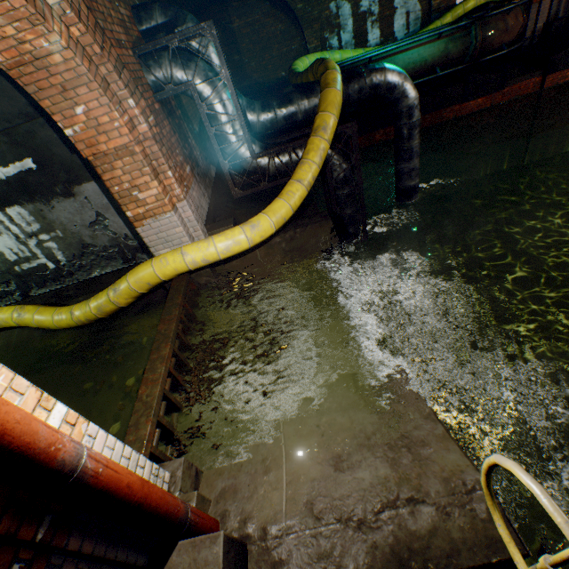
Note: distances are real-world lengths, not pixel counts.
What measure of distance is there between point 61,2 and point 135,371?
4323mm

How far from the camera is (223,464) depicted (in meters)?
2.78

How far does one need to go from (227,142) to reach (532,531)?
9317 mm

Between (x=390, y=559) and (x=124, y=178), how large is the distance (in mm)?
4811

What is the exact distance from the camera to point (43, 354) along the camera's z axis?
16.6 feet

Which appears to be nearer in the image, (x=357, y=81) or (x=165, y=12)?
(x=165, y=12)

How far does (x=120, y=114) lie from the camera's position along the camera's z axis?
3480 millimetres

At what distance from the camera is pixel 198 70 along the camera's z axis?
188 inches

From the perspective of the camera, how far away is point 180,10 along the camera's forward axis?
516cm

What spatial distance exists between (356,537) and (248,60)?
14.6 metres

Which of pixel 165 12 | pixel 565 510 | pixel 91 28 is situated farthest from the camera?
pixel 565 510

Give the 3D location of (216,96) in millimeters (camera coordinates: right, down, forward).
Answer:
(-1193, -3297, 4988)

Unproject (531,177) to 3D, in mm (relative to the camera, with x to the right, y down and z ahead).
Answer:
(11477, -4984, 13234)

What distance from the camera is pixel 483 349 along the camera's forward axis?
8.10 m

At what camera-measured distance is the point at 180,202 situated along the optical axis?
14.8 feet

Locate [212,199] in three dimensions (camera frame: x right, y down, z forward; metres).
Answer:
(-1.67, -1.96, 6.55)

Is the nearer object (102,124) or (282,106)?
(102,124)

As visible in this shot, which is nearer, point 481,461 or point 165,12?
point 481,461

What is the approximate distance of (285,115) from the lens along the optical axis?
6.16 m

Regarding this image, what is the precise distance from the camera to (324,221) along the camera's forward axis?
5266 mm

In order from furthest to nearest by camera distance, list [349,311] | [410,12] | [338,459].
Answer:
1. [410,12]
2. [349,311]
3. [338,459]

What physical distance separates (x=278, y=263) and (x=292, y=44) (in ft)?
36.9

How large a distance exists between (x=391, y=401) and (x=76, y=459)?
2.58 meters
